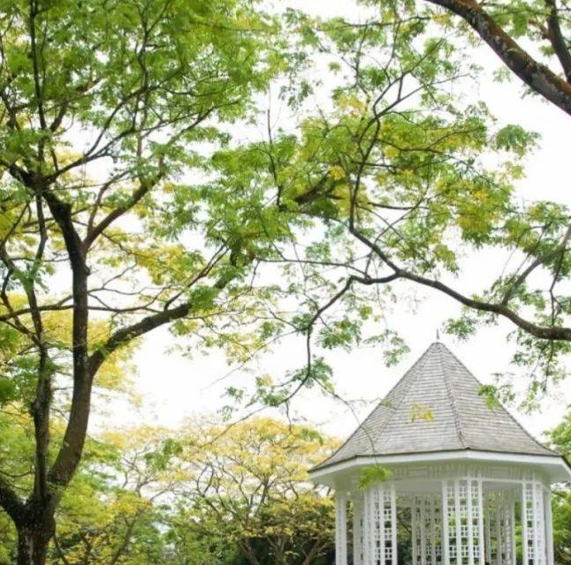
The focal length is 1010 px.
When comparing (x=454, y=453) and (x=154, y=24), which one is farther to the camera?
(x=454, y=453)

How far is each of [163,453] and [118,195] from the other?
383 centimetres

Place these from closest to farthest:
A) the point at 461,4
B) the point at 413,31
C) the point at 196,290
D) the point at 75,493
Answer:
1. the point at 461,4
2. the point at 413,31
3. the point at 196,290
4. the point at 75,493

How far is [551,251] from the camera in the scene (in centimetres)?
1120

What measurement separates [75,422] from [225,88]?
4.99 metres

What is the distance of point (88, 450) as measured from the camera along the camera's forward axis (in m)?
19.6

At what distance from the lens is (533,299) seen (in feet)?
38.0

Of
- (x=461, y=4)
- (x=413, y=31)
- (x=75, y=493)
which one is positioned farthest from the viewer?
(x=75, y=493)

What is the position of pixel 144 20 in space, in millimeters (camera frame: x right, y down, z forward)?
(-1426, -2640, 10329)

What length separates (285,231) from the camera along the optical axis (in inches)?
449

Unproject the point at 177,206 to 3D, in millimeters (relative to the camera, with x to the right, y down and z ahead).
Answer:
(-1405, -988, 13153)

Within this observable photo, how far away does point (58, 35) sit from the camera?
11.2m

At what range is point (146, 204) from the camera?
1399 centimetres

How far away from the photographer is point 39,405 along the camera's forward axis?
42.6 feet

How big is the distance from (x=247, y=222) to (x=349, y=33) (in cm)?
229

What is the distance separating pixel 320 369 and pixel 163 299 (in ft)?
11.4

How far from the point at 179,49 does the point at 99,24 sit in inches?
36.3

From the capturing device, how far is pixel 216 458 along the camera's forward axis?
27545mm

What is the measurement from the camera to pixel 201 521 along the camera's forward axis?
27.6 metres

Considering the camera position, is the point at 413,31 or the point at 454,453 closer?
the point at 413,31

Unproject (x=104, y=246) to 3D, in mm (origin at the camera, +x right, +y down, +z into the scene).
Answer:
(-2926, -579, 16339)

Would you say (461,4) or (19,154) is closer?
(461,4)

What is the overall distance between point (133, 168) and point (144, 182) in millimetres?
1517
